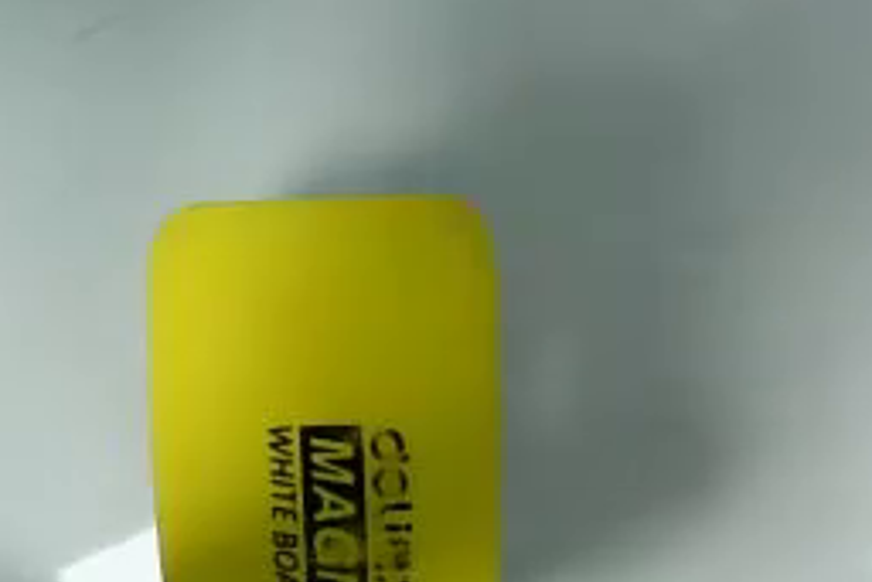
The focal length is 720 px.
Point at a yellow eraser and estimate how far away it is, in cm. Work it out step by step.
Pixel: (321, 325)
Edge pixels: (161, 541), (499, 541)
Size in pixels = 499 − 161 = 338 px
Physical size ≈ 4.3 cm
Depth = focal length × physical size / size in pixels = 720 × 4.3 / 338 = 9.2 cm
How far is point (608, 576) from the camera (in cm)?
14.8
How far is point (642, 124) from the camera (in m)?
0.153
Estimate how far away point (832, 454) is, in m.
0.147
